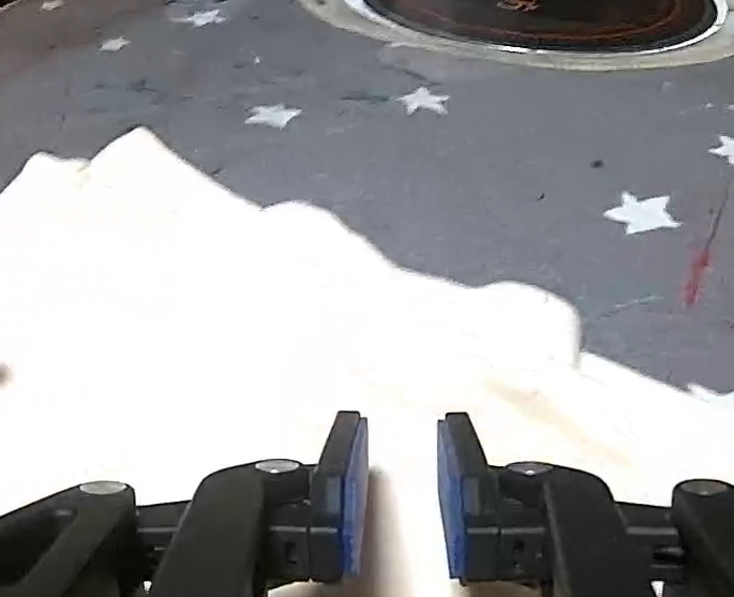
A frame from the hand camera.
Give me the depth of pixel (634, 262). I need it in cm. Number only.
25.9

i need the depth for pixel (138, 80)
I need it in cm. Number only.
39.1

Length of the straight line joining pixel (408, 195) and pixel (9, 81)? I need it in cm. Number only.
25.7

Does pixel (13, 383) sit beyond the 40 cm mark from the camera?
no

